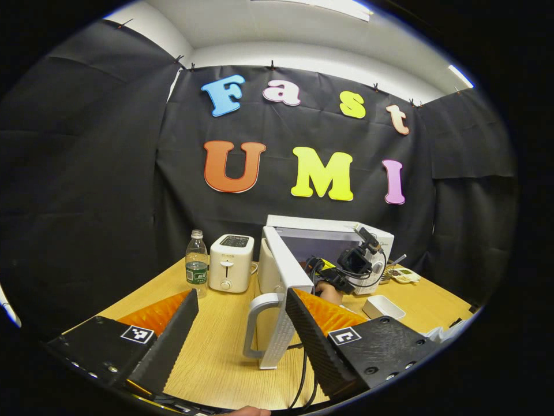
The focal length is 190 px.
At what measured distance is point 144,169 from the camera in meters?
0.664

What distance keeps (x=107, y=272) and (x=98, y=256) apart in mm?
95

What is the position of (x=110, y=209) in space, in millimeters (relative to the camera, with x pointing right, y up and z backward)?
(-666, -2, -520)

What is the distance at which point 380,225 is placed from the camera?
94.5 cm

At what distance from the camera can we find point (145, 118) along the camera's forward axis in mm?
613

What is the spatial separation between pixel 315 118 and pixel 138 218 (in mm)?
1086

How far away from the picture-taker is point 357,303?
462 millimetres

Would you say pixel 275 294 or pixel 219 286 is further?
pixel 219 286

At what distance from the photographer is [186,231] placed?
82.7 centimetres

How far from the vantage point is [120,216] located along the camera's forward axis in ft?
1.868

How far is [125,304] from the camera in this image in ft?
0.872

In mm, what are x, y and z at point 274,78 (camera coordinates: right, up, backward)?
(31, 911, -880)

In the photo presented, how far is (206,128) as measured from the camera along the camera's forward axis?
83.4cm

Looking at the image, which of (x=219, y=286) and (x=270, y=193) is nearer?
(x=219, y=286)

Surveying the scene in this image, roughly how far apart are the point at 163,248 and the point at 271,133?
875 mm

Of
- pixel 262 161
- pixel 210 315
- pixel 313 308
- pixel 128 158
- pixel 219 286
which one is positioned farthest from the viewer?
pixel 262 161

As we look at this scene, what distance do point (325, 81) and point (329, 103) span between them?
21.7 centimetres

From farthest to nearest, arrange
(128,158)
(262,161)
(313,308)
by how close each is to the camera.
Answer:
1. (262,161)
2. (128,158)
3. (313,308)

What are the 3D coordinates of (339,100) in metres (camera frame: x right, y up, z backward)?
(0.421, 0.756, -0.928)

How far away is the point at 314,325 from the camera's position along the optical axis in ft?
0.284

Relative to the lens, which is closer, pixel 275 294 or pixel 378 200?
pixel 275 294

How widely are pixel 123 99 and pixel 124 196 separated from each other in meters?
0.533

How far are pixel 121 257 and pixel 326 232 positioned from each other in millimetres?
832
